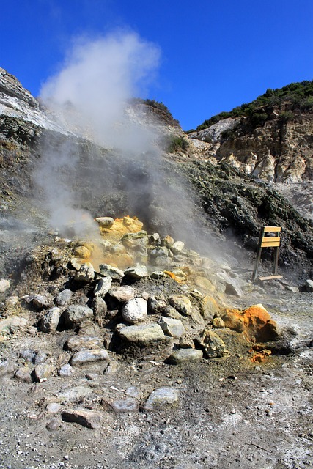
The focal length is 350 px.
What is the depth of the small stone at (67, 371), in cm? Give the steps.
Edges: (57, 370), (74, 370)
Real span ≈ 15.6 cm
Span in the image = 74 - 57 = 17 px
Distance = focal length · real span / span in the image = 350 · 15.6 / 17 = 321.2 cm
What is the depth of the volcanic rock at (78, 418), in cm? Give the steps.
Edges: (62, 411), (101, 422)
Real span ≈ 30.1 cm
Span in the image = √((101 - 62)² + (422 - 411)²) = 41 px
Distance = focal length · real span / span in the image = 350 · 30.1 / 41 = 257.0 cm
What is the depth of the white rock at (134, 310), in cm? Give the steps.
Edges: (134, 298), (134, 324)
Real span ≈ 28.9 cm
Span in the image = 324 - 298 = 26 px
Distance = focal length · real span / span in the image = 350 · 28.9 / 26 = 389.0 cm
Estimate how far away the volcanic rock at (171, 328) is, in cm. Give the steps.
Edges: (158, 323), (184, 328)
Real span ≈ 29.5 cm
Span in the image = √((184 - 158)² + (328 - 323)²) = 26 px
Distance = focal length · real span / span in the image = 350 · 29.5 / 26 = 397.1 cm
